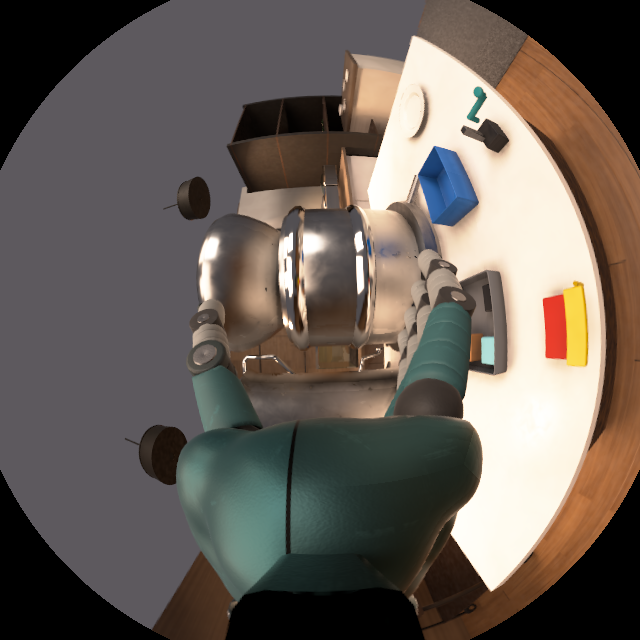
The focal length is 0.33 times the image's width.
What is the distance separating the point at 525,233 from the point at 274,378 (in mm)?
998

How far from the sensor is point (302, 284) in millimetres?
629

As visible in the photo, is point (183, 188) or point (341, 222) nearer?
point (341, 222)

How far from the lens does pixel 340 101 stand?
177.9 centimetres

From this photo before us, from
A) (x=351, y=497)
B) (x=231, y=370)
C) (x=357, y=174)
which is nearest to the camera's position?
(x=351, y=497)

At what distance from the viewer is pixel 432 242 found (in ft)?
1.897

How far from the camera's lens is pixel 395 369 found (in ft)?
3.148

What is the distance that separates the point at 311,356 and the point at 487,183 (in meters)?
3.502

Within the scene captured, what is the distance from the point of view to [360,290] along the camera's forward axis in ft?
2.074

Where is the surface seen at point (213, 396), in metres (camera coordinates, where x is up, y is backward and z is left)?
(-0.031, -0.076, 0.044)

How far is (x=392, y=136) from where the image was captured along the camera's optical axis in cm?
74.6

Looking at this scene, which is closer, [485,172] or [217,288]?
[485,172]

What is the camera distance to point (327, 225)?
65.0cm

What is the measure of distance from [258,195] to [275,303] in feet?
13.274

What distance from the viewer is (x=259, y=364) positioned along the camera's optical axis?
3.633 metres

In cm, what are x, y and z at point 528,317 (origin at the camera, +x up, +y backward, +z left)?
(0.5, -26.5, -39.5)

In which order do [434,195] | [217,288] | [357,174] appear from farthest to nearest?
[357,174] → [217,288] → [434,195]

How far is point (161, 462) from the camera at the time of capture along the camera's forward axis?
0.952 m

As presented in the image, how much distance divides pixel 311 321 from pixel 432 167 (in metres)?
0.633

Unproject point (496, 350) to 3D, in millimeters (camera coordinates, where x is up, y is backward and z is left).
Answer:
(-62, -324, -357)

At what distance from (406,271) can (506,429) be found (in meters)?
0.531

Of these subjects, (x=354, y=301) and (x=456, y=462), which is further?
(x=354, y=301)

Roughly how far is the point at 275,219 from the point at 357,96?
2695 mm
